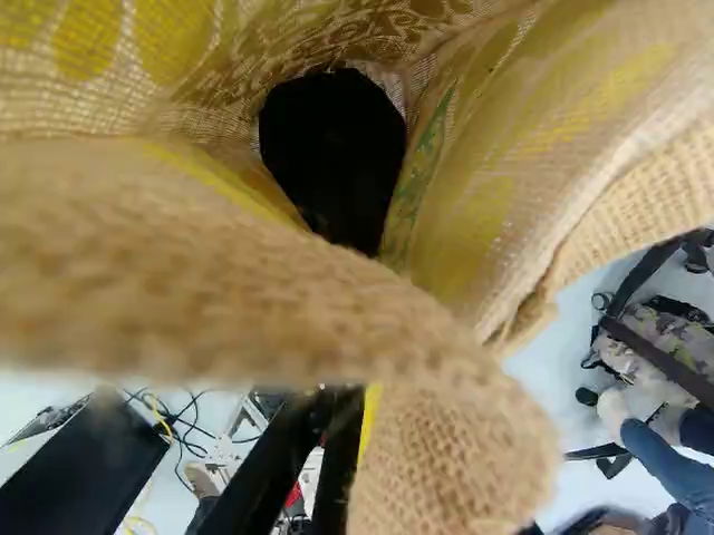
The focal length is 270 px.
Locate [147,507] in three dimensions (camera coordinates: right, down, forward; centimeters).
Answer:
(-127.6, 133.6, 149.5)

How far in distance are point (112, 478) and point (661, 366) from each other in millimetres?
2164

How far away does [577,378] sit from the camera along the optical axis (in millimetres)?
1207

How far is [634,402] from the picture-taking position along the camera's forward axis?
1194mm

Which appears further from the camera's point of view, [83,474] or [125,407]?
[125,407]

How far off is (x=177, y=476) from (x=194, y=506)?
0.245 meters

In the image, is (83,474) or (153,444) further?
(153,444)

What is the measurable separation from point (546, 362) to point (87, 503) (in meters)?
1.931

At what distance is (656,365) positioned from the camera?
3.033ft

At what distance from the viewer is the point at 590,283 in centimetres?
100.2

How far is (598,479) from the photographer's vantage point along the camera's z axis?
155.6 cm

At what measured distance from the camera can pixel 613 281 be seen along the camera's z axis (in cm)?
101.0

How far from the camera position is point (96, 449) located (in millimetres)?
1069

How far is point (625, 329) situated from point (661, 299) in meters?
0.244

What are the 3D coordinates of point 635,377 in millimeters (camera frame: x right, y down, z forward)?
(1002, 372, 978)

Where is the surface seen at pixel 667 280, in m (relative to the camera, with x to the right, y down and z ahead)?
(1.246, 0.009, 1.079)

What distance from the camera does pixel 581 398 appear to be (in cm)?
123.1

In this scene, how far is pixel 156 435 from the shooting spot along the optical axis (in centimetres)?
126.3

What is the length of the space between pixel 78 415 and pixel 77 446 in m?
0.123

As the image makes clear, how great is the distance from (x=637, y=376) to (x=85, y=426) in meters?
2.203
